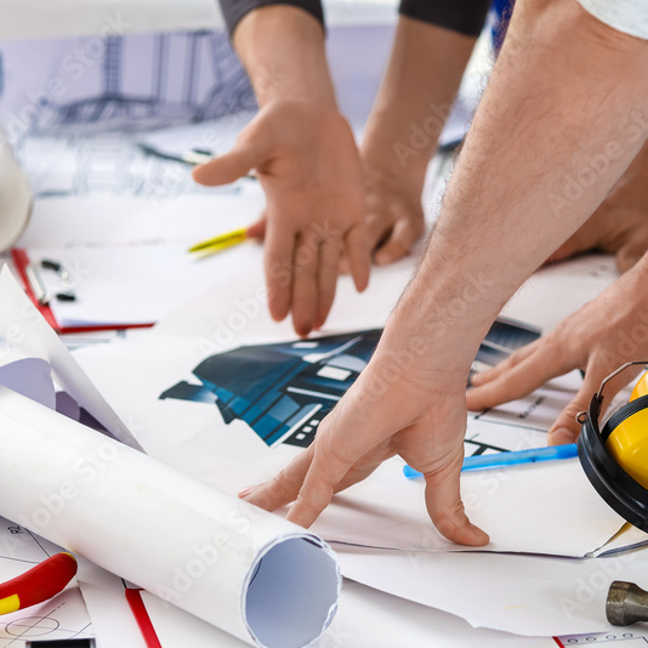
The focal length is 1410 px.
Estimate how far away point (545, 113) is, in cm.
97.9
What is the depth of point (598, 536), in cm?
109.7
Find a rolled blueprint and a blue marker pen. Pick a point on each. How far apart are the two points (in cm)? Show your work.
Rolled blueprint: pixel (147, 522), depth ≈ 97.7 cm
Blue marker pen: pixel (509, 459), depth ≈ 120.6 cm
Offset across the image ≈ 24.7 cm
Depth offset = 120.6 − 97.7 = 22.9 cm
Straight-line distance = √(offset across the image² + depth offset²) = √(24.7² + 22.9²) = 33.7 cm
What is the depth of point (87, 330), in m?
1.454
